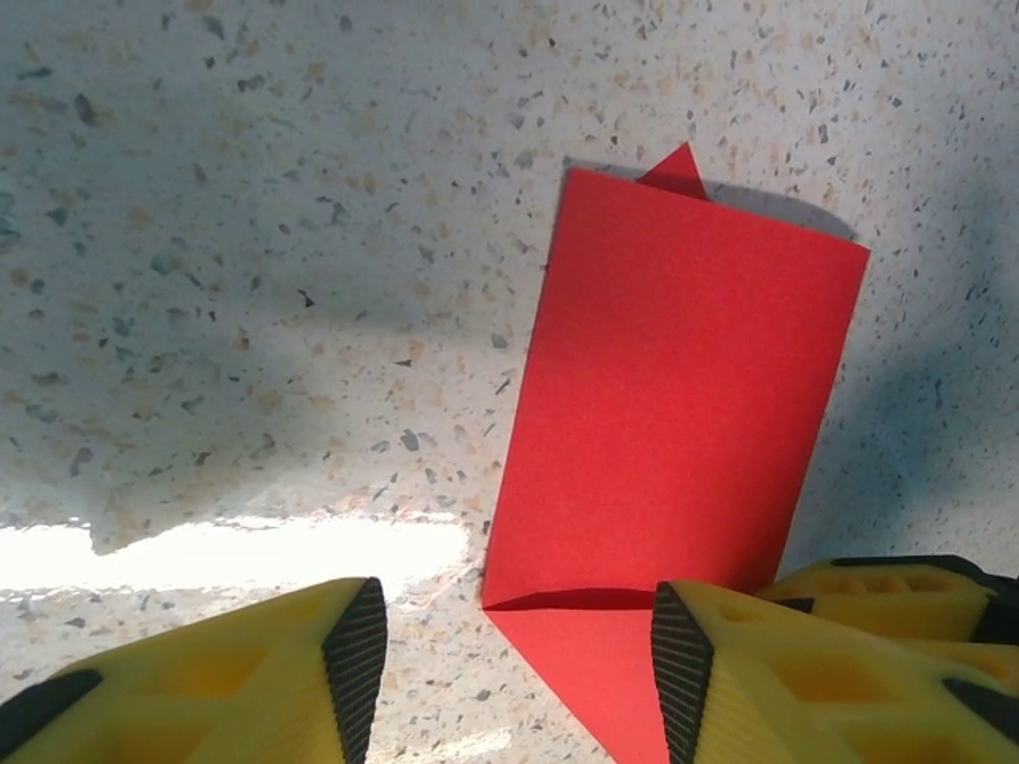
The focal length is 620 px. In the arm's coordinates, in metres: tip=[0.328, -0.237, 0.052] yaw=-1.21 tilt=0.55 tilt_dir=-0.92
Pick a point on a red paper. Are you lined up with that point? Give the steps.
Red paper: pixel (691, 327)
Spot straight below the gripper: (417, 493)
Gap right in the picture ≈ 0.070 m
Gap up in the picture ≈ 0.027 m
Picture right, in the arm's axes = (cos(yaw), sin(yaw)) = (cos(-1.21), sin(-1.21)) = (0.353, -0.936)
Picture up, in the arm's axes = (-sin(yaw), cos(yaw)) = (0.936, 0.353)
Move = gap right * picture right + gap up * picture up = 0.070 * (0.353, -0.936) + 0.027 * (0.936, 0.353) = (0.050, -0.056) m
Goal = tip + move = (0.328, -0.237) + (0.050, -0.056) = (0.378, -0.293) m
Distance to move = sqrt(0.050^2 + (-0.056)^2) = 0.075 m
Lined up (within 0.02 m)? 0.075 >= 0.02, so no
